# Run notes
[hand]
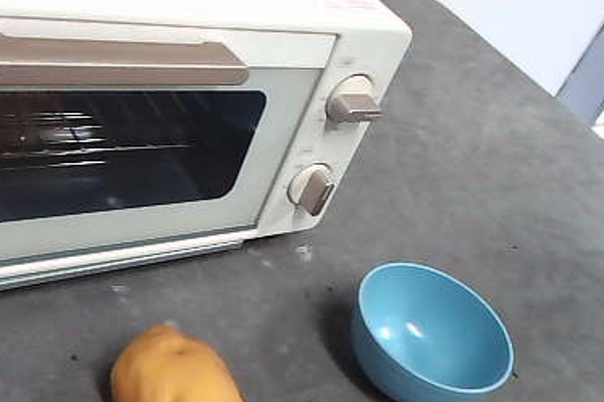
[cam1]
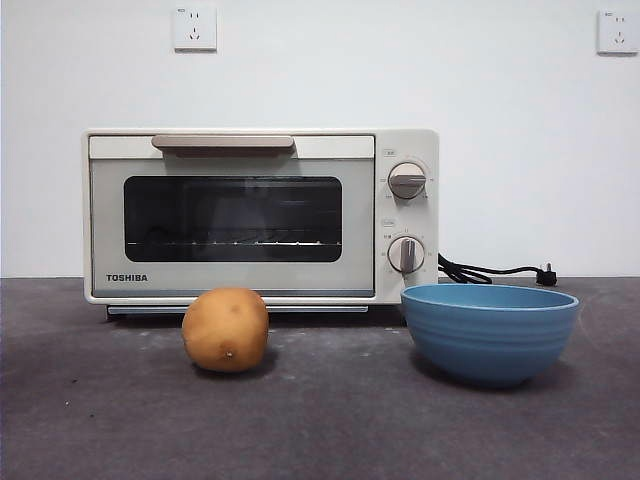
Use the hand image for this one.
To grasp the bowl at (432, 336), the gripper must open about 11.6 cm.
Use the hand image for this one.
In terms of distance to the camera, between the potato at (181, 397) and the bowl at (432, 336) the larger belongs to the bowl.
